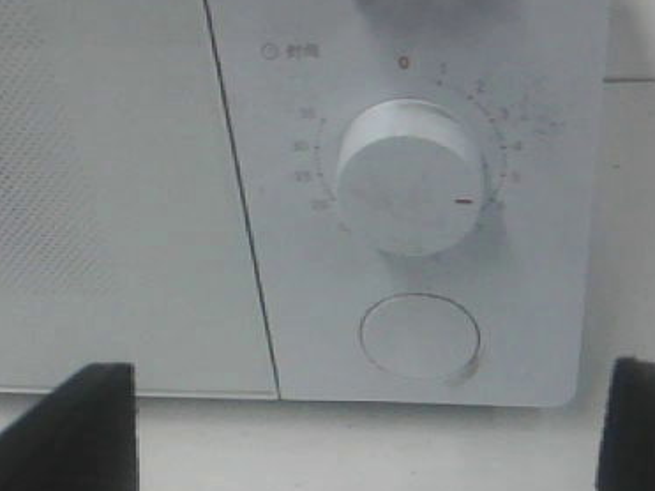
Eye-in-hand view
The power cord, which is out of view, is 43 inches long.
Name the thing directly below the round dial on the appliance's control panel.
a round button

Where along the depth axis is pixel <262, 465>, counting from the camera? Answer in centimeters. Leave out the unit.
29.6

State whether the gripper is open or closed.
The gripper is open, with its two dark fingers far apart.

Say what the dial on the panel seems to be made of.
plastic, by the look of it

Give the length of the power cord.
43 inches

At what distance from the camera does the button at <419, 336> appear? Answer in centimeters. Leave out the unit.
26.8

